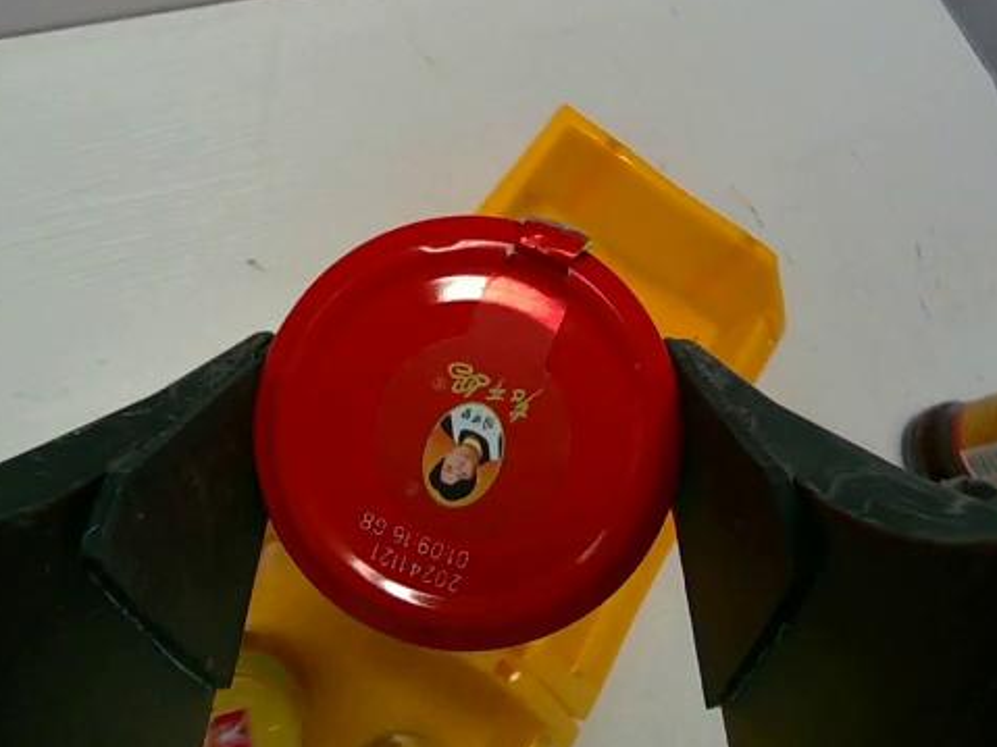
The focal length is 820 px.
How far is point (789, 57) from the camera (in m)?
0.60
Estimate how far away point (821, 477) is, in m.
0.08
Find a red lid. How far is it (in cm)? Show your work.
Location: (469, 433)
Edges: (467, 217), (467, 648)
Apparent span = 648 - 217 = 431 px
Actual span: about 6.5 cm
Depth = focal length * actual span / apparent span = 820 * 6.5 / 431 = 12.4 cm
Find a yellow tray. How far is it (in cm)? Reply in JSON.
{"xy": [515, 702], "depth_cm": 32.6}
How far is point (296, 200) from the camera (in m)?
0.46
